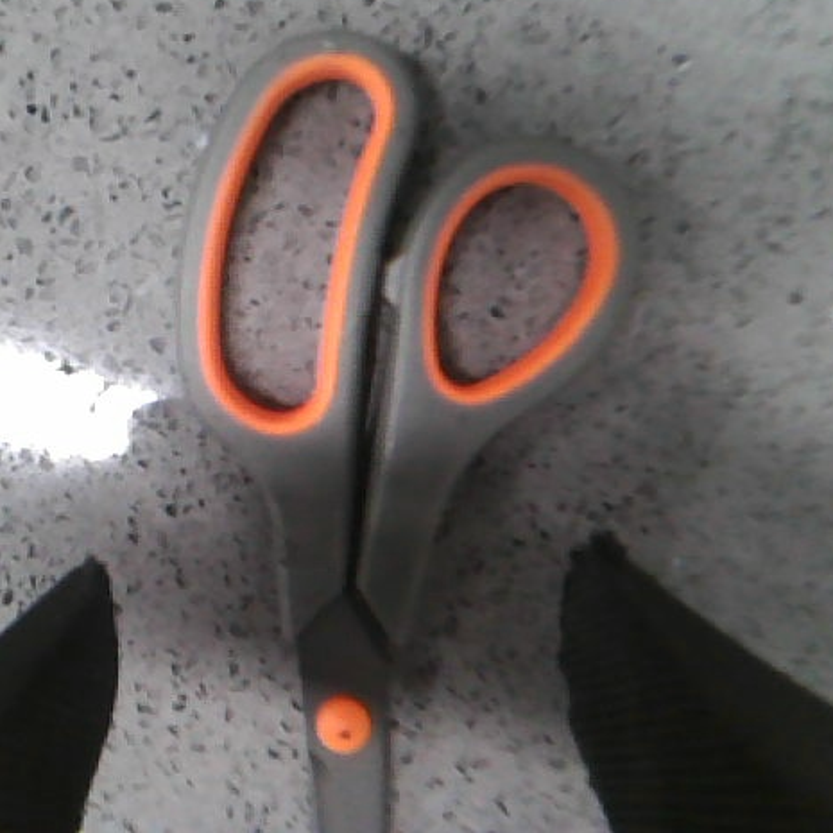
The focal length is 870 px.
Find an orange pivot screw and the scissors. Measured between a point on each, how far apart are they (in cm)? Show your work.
Orange pivot screw: at (343, 724), depth ~ 16.1 cm
Scissors: at (307, 493), depth ~ 15.9 cm
Difference in the image plane ~ 4.3 cm
Depth difference = 16.1 - 15.9 = 0.2 cm
Distance = sqrt(difference in the image plane**2 + depth difference**2) = sqrt(4.3**2 + 0.2**2) = 4.3 cm
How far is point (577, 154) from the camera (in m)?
0.152
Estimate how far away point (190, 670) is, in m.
0.166
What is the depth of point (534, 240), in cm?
16.4
